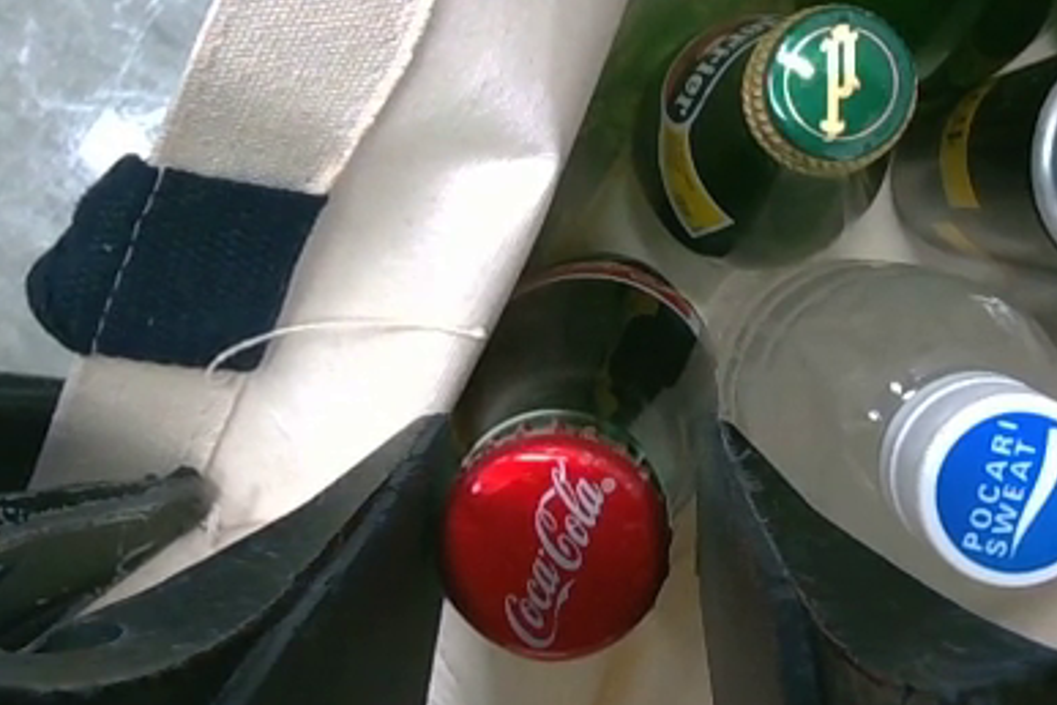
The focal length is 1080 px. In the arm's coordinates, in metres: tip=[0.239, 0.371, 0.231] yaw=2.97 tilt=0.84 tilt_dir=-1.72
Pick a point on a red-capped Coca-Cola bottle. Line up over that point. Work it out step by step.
Red-capped Coca-Cola bottle: at (572, 422)
Where the gripper would land: (569, 442)
Error right in the image ~ 0.001 m
Error up in the image ~ 0.005 m
Image right, in the arm's axes = (cos(yaw), sin(yaw)) = (cos(2.97), sin(2.97)) = (-0.985, 0.171)
Image up, in the arm's axes = (-sin(yaw), cos(yaw)) = (-0.171, -0.985)
Move = error right * image right + error up * image up = 0.001 * (-0.985, 0.171) + 0.005 * (-0.171, -0.985) = (-0.002, -0.005) m
Target = tip + move = (0.239, 0.371) + (-0.002, -0.005) = (0.237, 0.366) m
Distance to move = sqrt((-0.002)**2 + (-0.005)**2) = 0.005 m
Already lined up (within 0.02 m)? 0.005 < 0.02, so yes
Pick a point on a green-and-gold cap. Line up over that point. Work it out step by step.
Green-and-gold cap: at (826, 75)
Where the gripper would land: (569, 442)
Error right in the image ~ 0.040 m
Error up in the image ~ 0.057 m
Image right, in the arm's axes = (cos(yaw), sin(yaw)) = (cos(2.97), sin(2.97)) = (-0.985, 0.171)
Image up, in the arm's axes = (-sin(yaw), cos(yaw)) = (-0.171, -0.985)
Move = error right * image right + error up * image up = 0.040 * (-0.985, 0.171) + 0.057 * (-0.171, -0.985) = (-0.049, -0.049) m
Target = tip + move = (0.239, 0.371) + (-0.049, -0.049) = (0.190, 0.322) m
Distance to move = sqrt((-0.049)**2 + (-0.049)**2) = 0.069 m
Already lined up (within 0.02 m)? 0.069 >= 0.02, so no
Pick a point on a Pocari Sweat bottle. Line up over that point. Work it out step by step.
Pocari Sweat bottle: at (889, 383)
Where the gripper would land: (569, 442)
Error right in the image ~ 0.053 m
Error up in the image ~ 0.004 m
Image right, in the arm's axes = (cos(yaw), sin(yaw)) = (cos(2.97), sin(2.97)) = (-0.985, 0.171)
Image up, in the arm's axes = (-sin(yaw), cos(yaw)) = (-0.171, -0.985)
Move = error right * image right + error up * image up = 0.053 * (-0.985, 0.171) + 0.004 * (-0.171, -0.985) = (-0.053, 0.005) m
Target = tip + move = (0.239, 0.371) + (-0.053, 0.005) = (0.186, 0.376) m
Distance to move = sqrt((-0.053)**2 + 0.005**2) = 0.053 m
Already lined up (within 0.02 m)? 0.053 >= 0.02, so no
